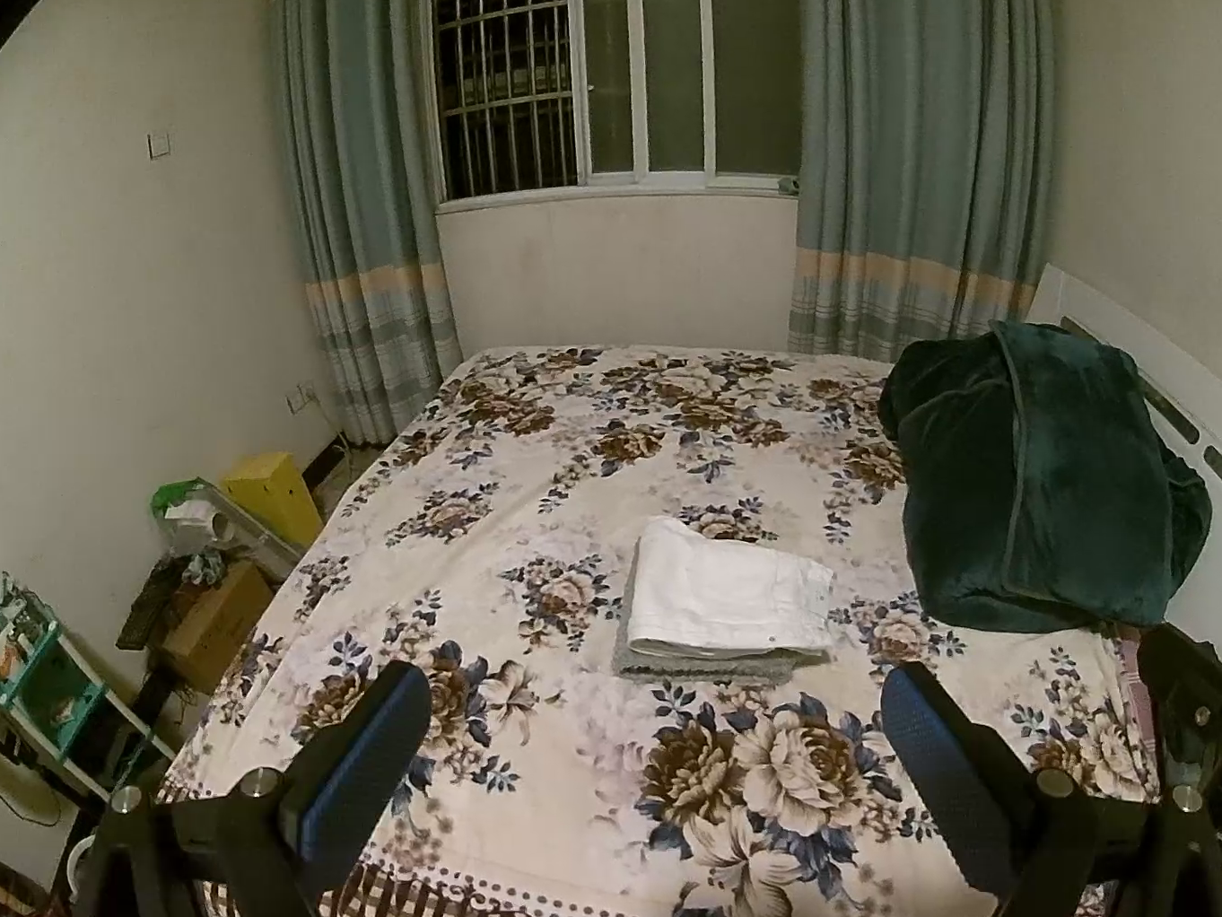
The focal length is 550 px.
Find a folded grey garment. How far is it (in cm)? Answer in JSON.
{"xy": [693, 668], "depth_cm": 74.1}
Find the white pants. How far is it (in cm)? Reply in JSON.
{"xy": [729, 599], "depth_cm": 75.6}
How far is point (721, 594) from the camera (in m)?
0.76
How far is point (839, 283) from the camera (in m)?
1.55
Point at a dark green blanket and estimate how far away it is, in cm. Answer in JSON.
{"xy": [1043, 487], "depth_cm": 74.3}
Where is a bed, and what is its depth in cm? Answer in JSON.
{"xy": [559, 891], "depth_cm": 50.8}
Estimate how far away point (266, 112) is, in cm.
120.6
